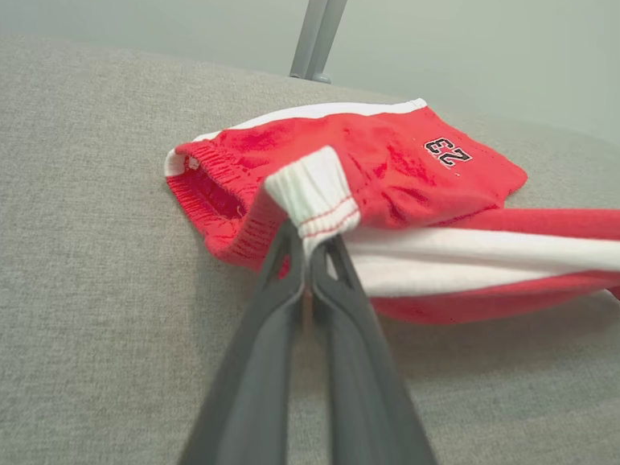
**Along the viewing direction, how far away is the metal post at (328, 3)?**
Maybe 25.3 inches.

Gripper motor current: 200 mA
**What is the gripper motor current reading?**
200 mA

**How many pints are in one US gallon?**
8 pints

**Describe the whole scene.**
A red garment with white stripes and a black number 23 edged in white lies crumpled on a grey, woven-looking surface. Dark, blurry gripper fingers reach in from the bottom and hold a white part of the cloth. Behind the surface is a plain pale grey-green background with a grey post-like piece near the top.

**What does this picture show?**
A gripper is pinching part of a red and white piece of clothing marked with the number 23, which lies on a grey fabric surface.

